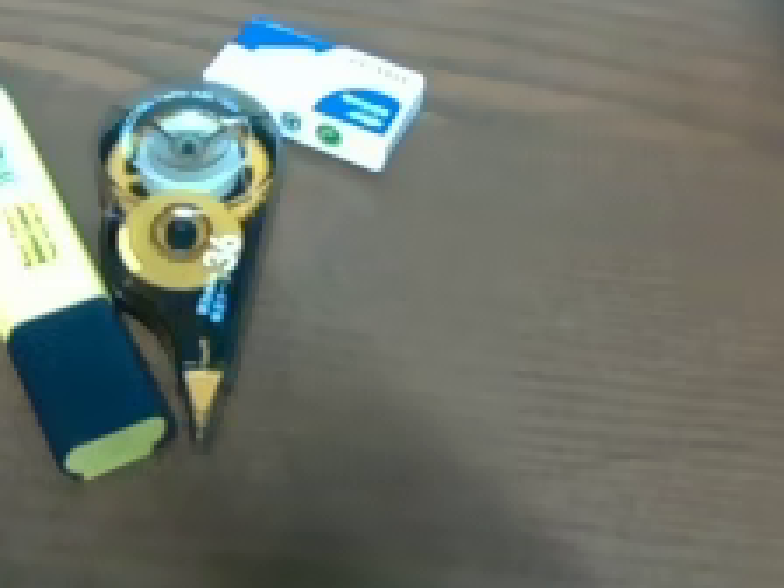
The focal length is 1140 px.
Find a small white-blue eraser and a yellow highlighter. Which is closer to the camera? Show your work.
Small white-blue eraser: at (344, 96), depth ≈ 30.0 cm
Yellow highlighter: at (103, 414), depth ≈ 23.2 cm
Compare the depths: 23.2 < 30.0
Closer to the camera: yellow highlighter
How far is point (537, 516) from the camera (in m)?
0.240
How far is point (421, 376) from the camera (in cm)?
26.1
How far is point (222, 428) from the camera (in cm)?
24.8
